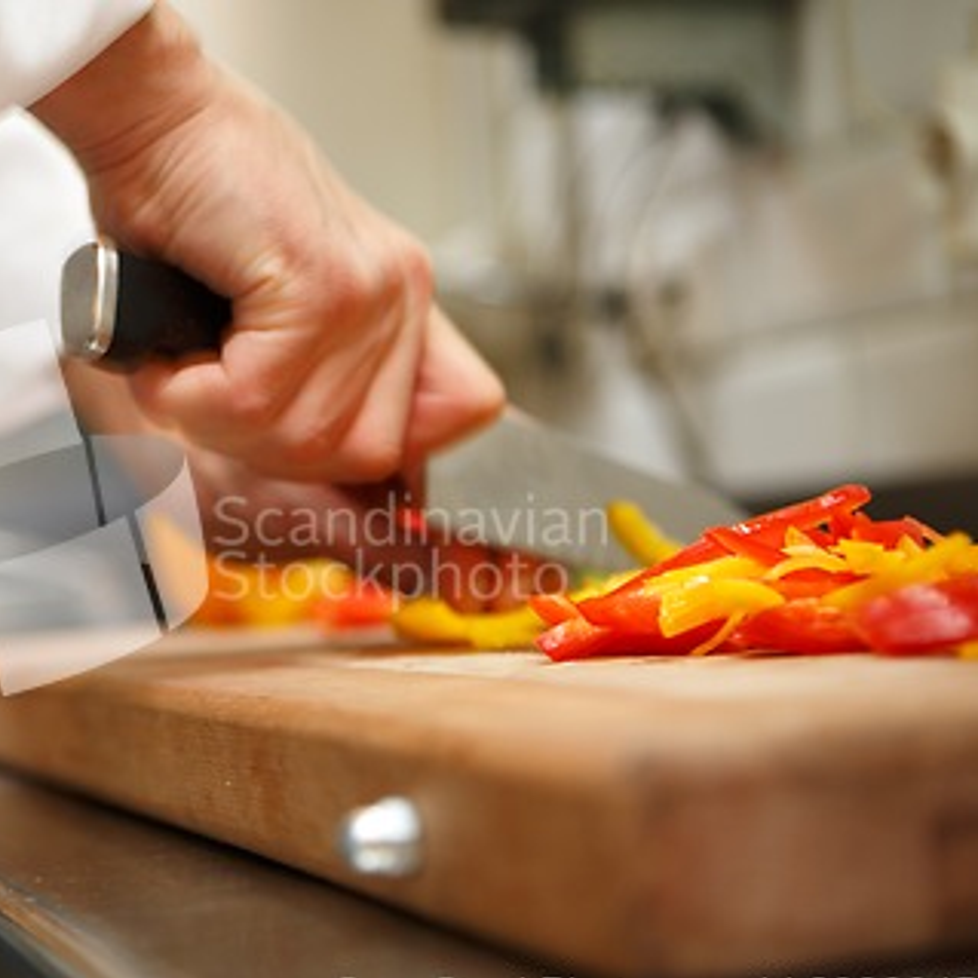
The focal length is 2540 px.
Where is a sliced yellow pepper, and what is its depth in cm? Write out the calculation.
Position in the image: (712, 602)
Opposite edges: (657, 614), (777, 593)
Size in pixels = √((777 − 657)² + (614 − 593)²) = 122 px
Actual size ≈ 3.3 cm
Distance from the camera = focal length × actual size ÷ size in pixels = 2540 × 3.3 ÷ 122 = 68.7 cm
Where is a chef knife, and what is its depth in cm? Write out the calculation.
Position in the image: (461, 479)
Opposite edges: (62, 283), (725, 522)
Size in pixels = √((725 − 62)² + (522 − 283)²) = 705 px
Actual size ≈ 23.4 cm
Distance from the camera = focal length × actual size ÷ size in pixels = 2540 × 23.4 ÷ 705 = 84.3 cm
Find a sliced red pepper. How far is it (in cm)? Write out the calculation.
Position in the image: (709, 547)
Opposite edges: (587, 617), (863, 485)
Size in pixels = √((863 − 587)² + (617 − 485)²) = 306 px
Actual size ≈ 8.5 cm
Distance from the camera = focal length × actual size ÷ size in pixels = 2540 × 8.5 ÷ 306 = 70.6 cm
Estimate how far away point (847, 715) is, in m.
0.572
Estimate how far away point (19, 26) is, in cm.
70.7
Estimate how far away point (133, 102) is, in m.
0.753
